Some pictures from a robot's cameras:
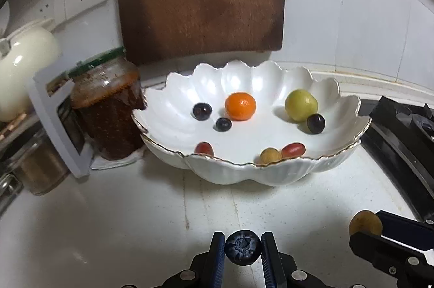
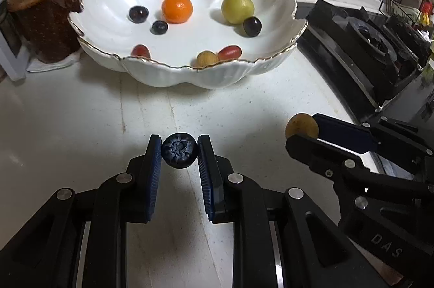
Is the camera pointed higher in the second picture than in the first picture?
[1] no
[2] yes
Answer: [1] no
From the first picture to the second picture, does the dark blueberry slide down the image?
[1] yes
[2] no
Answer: [2] no
